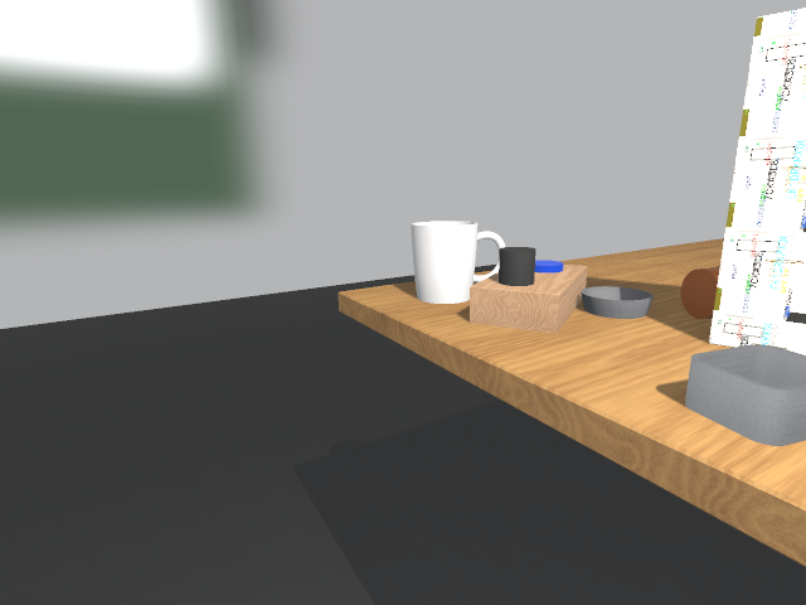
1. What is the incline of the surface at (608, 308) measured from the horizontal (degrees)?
~78 deg
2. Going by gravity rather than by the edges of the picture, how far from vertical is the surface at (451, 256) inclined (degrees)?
~3 deg
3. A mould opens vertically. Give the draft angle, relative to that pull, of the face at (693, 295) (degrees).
~0 deg
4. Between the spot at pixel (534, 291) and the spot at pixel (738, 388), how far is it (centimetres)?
~20.7cm
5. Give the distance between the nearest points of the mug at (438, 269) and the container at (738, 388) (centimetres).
~29.6cm
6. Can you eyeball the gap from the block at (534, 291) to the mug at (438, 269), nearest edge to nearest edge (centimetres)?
~0.6cm
